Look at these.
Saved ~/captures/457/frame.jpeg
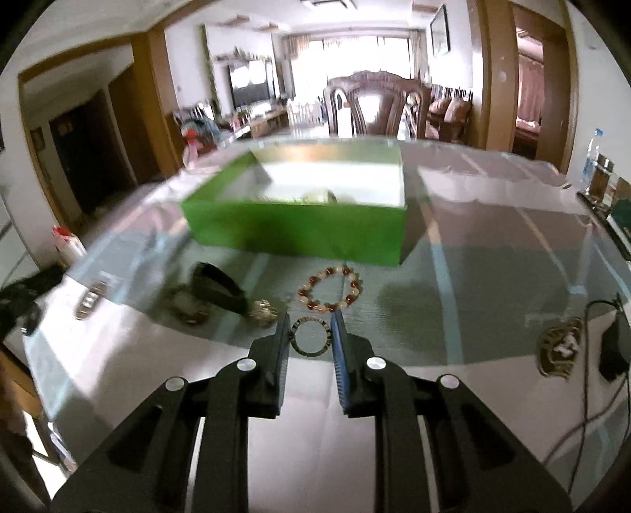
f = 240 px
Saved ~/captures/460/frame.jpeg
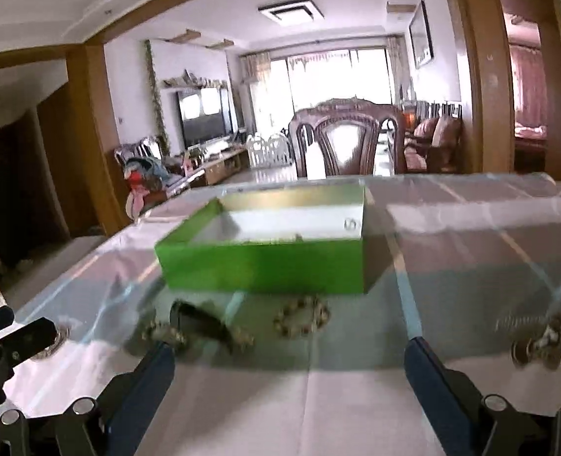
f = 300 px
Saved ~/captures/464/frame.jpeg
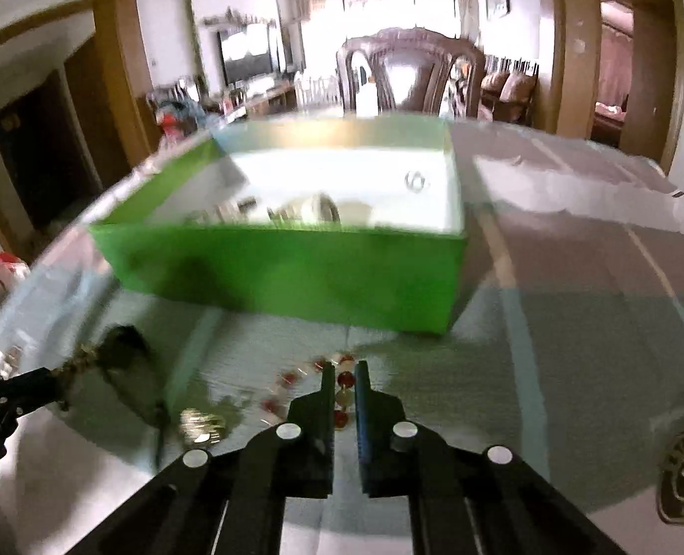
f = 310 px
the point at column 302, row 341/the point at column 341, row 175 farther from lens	the point at column 341, row 175
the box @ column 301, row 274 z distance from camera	160 millimeters
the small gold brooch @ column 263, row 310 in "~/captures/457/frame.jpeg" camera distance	212 millimeters
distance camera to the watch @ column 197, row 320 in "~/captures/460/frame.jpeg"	305 millimeters
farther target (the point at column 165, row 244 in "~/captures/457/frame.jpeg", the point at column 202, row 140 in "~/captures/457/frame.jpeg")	the point at column 202, row 140 in "~/captures/457/frame.jpeg"
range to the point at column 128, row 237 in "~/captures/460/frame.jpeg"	673 millimeters
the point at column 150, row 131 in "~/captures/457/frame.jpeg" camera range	2445 millimeters
